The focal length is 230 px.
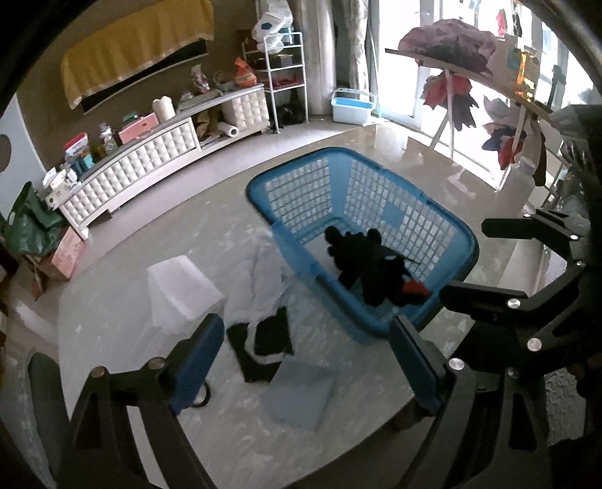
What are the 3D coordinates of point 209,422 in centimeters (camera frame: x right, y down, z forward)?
(-12.3, 22.4, 22.1)

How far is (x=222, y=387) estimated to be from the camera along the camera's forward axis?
0.253m

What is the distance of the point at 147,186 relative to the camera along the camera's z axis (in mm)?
1284

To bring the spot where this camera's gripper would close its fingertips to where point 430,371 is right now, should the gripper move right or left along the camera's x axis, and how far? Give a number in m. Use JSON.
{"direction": "right", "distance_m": 0.046}

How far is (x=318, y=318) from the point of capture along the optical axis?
0.308 meters

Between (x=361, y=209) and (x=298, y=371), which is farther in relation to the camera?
(x=361, y=209)

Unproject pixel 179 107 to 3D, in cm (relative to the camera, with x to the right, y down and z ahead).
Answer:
(-82.2, -95.3, 113.9)

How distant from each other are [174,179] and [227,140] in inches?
18.87

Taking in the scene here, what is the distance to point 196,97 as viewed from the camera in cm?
116.2

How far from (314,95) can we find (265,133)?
54.0 cm

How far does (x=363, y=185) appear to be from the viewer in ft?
1.105

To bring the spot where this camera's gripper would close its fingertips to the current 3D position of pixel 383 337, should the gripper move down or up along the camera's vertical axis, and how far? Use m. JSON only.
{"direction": "down", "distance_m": 0.032}

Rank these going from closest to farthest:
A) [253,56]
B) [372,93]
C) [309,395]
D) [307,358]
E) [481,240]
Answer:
[309,395] < [307,358] < [481,240] < [253,56] < [372,93]

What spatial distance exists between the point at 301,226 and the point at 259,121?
61.18 inches

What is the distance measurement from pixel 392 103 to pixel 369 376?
2181 millimetres

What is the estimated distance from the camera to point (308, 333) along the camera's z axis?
29.6 cm

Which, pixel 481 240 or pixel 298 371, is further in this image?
pixel 481 240

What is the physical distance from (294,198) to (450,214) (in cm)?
22.2

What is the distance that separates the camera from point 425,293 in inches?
7.71

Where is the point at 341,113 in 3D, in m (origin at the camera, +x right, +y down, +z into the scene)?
(0.303, -1.128, 1.619)

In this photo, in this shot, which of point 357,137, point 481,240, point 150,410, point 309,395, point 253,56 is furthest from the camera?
point 253,56

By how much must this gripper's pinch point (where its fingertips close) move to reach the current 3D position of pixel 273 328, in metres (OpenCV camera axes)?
(-0.039, 0.065, 0.158)

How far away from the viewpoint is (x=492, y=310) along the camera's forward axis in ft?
0.292

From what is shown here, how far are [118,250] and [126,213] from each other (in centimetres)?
110.6

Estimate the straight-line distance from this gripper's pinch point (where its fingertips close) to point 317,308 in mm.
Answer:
192

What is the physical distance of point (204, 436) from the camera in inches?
8.16

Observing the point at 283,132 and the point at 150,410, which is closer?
the point at 150,410
